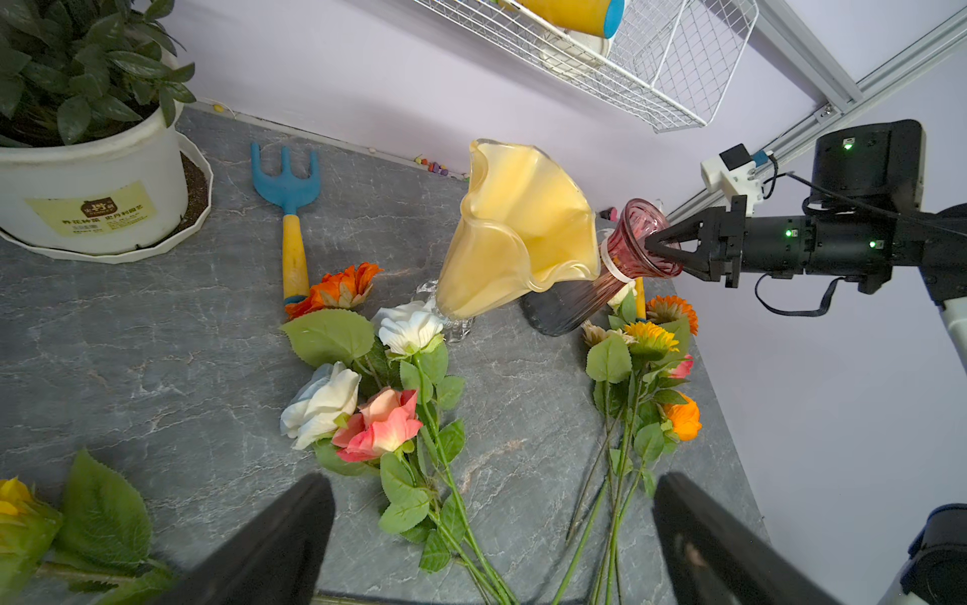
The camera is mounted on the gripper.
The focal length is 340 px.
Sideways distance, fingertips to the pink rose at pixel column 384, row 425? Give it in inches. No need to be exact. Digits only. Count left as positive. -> +4
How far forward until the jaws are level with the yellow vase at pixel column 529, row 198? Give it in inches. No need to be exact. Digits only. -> 11
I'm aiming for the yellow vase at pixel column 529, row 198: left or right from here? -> right
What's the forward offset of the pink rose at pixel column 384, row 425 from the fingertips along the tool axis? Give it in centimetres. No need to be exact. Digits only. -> 17
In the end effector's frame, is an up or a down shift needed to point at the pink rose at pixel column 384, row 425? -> down
